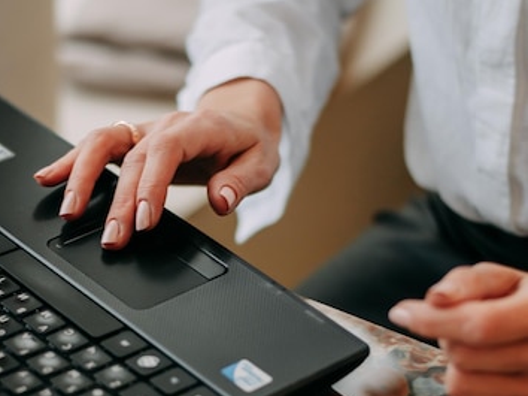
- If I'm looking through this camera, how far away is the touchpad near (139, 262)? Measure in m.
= 0.937
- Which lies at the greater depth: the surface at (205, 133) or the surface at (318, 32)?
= surface at (318, 32)
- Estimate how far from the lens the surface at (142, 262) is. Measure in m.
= 0.938
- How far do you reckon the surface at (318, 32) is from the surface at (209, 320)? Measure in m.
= 0.435
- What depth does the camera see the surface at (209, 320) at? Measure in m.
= 0.892
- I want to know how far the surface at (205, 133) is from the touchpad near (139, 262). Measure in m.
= 0.148
